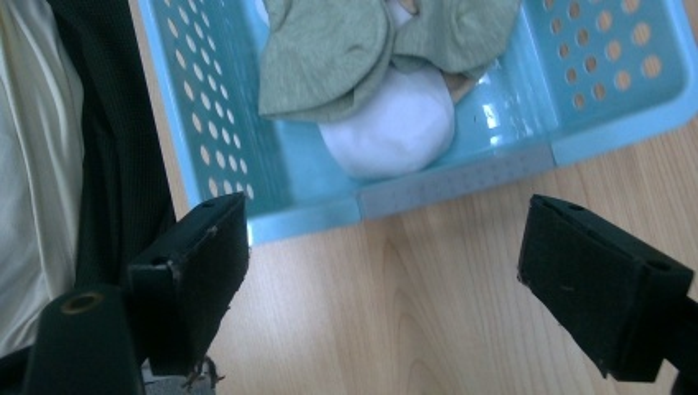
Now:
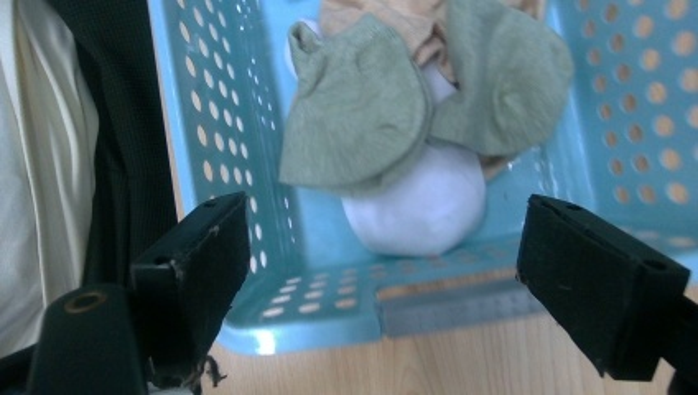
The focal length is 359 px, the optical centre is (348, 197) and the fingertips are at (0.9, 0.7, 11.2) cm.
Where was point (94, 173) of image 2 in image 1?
[82, 135]
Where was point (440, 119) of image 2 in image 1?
[402, 36]
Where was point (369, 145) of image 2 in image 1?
[339, 67]
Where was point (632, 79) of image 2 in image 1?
out of view
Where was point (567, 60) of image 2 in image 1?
out of view
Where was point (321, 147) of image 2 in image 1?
[295, 74]
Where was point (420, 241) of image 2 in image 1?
[396, 159]
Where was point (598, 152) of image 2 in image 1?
[554, 66]
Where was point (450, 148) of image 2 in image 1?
[416, 73]
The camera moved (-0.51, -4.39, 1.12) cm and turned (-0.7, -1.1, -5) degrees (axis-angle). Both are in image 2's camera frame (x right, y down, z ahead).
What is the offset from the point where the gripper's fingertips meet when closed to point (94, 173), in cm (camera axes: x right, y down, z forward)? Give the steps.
Same point in image 1: (82, 135)
Lens distortion: small
Corrected for the turn = (82, 135) rotated by (0.7, 1.1, 5) degrees = (98, 109)
Disparity in y = 109 - 173 = -64 px
Pixels from centre = 109 - 197 = -88 px
Depth = (focal length * move down - pixels from centre * move ahead) / disparity = (359 * (-4.39) - (-88) * 1.12) / (-64) = (-1576.01 - (-98.56)) / (-64) = -1477.45 / (-64) = 23.1 cm
Right of the camera: about -16.5 cm
Down from the camera: about -1.5 cm
From the fingertips = (right, down, depth) - fingertips = (-16.5, -1.5, 23.1) - (0.9, 0.7, 11.2) = (-17.4, -2.2, 11.9) cm
Would the fingertips close on that exact spot? no
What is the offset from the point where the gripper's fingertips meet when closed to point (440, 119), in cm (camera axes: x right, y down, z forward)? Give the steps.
Same point in image 1: (402, 36)
Lens distortion: small
Corrected for the turn = (402, 36) rotated by (0.7, 1.1, 5) degrees = (424, 36)
Disparity in y = 36 - 119 = -83 px
Pixels from centre = 36 - 197 = -161 px
Depth = (focal length * move down - pixels from centre * move ahead) / disparity = (359 * (-4.39) - (-161) * 1.12) / (-83) = (-1576.01 - (-180.32)) / (-83) = -1395.69 / (-83) = 16.8 cm
Right of the camera = (x - centre x) * depth / focal length = (440 - 348) * 16.8 / 359 = 4.3 cm
Down from the camera = (y - centre y) * depth / focal length = (119 - 197) * 16.8 / 359 = -3.7 cm
From the fingertips = (right, down, depth) - fingertips = (4.3, -3.7, 16.8) - (0.9, 0.7, 11.2) = (3.4, -4.4, 5.6) cm
Would the fingertips close on that exact spot? no
